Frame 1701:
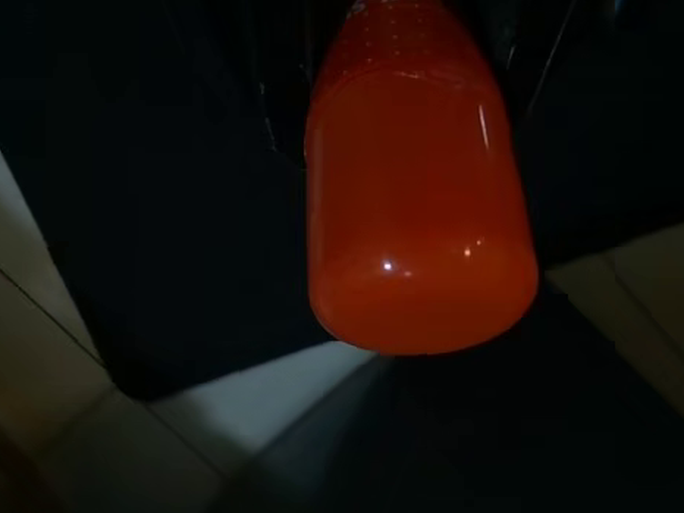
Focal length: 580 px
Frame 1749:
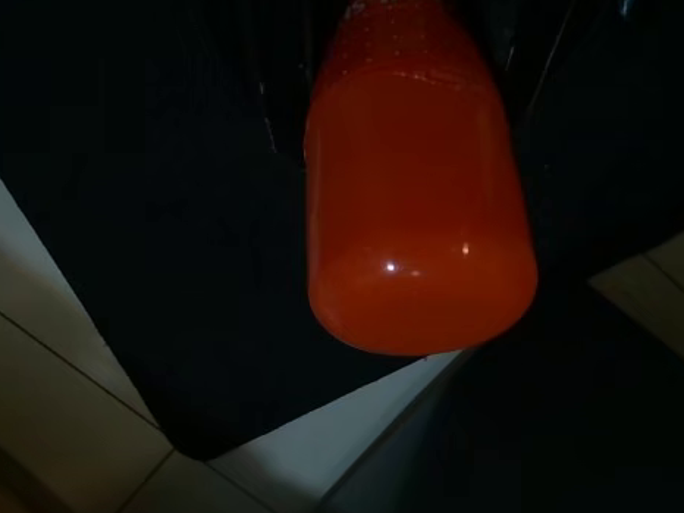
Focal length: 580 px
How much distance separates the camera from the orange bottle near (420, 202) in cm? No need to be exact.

6 cm

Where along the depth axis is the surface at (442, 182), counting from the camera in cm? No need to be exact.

6 cm

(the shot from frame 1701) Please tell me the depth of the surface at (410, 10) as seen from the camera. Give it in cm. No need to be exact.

7 cm

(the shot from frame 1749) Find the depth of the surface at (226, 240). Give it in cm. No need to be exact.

70 cm

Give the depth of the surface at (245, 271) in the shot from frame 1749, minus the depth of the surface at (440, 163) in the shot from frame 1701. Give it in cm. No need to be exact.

65 cm

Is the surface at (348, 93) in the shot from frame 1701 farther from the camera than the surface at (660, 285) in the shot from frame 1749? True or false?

false

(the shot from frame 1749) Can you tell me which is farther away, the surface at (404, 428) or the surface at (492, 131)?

the surface at (404, 428)

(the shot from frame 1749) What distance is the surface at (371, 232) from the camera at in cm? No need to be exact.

6 cm

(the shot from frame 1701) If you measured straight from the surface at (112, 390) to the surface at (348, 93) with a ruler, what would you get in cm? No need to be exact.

83 cm

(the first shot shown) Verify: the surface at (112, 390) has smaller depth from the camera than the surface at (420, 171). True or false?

false

